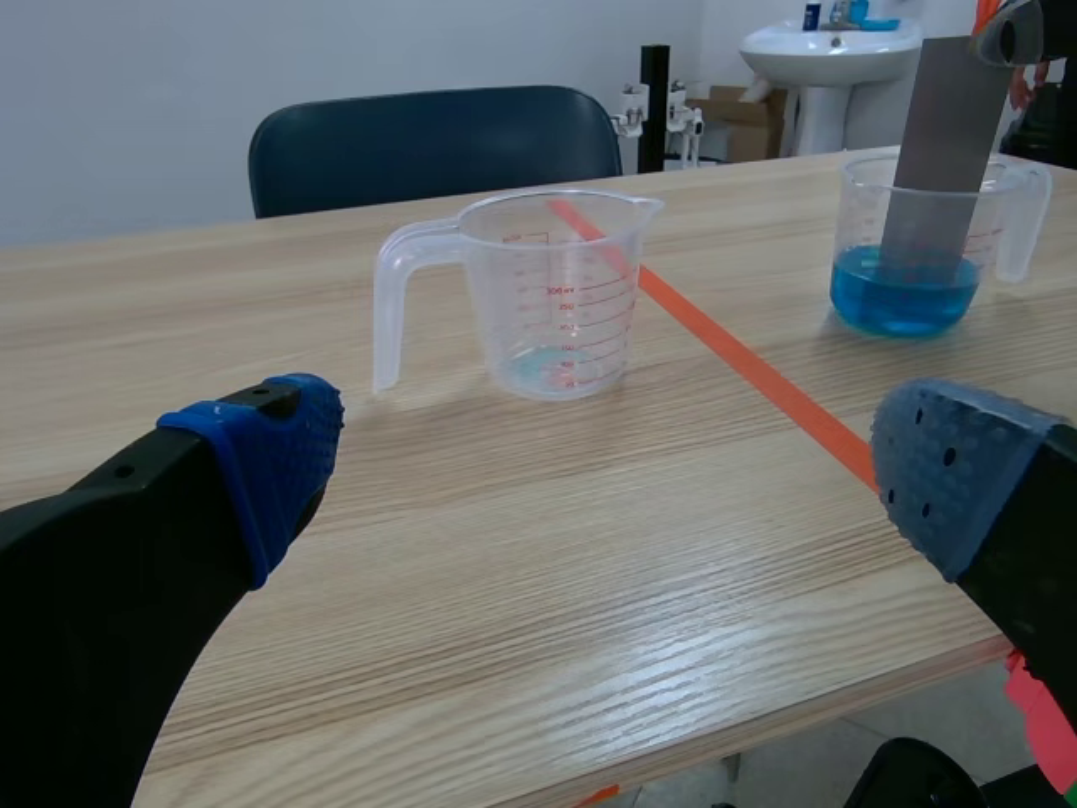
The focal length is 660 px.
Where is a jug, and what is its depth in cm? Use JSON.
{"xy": [547, 256], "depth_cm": 27.6}
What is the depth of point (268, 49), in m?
1.55
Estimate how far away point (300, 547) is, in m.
0.25
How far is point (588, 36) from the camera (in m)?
2.01
